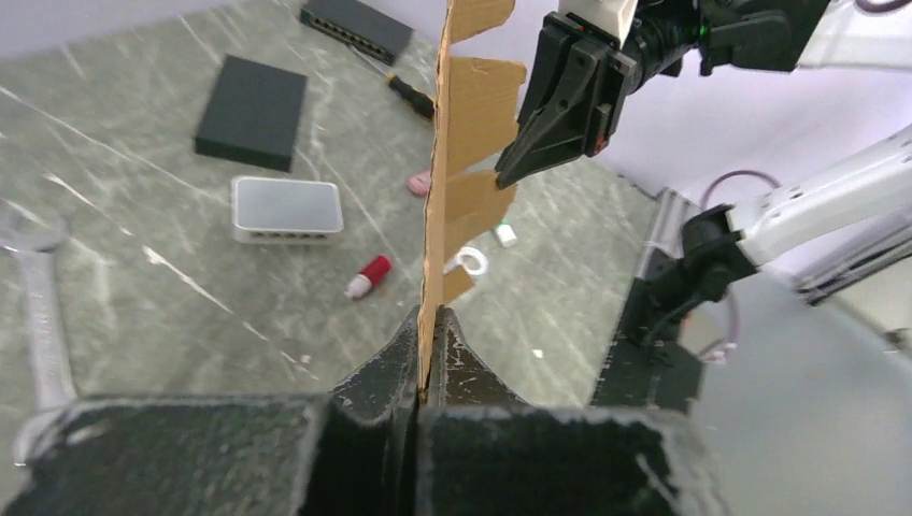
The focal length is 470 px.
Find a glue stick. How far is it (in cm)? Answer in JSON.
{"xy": [374, 271], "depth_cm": 46.7}
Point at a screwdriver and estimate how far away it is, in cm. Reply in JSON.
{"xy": [416, 99], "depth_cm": 67.0}
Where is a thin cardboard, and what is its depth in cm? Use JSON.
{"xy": [480, 81], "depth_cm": 22.9}
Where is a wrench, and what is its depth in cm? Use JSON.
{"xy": [32, 247], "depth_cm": 37.3}
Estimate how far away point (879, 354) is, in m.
0.770
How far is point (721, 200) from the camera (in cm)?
80.8
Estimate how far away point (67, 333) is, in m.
0.351
